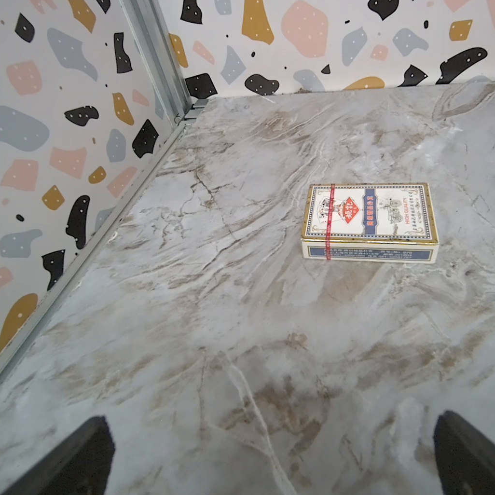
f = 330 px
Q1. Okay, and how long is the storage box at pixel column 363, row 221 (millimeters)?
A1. 85 millimeters

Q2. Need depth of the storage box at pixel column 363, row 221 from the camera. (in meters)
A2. 0.224 meters

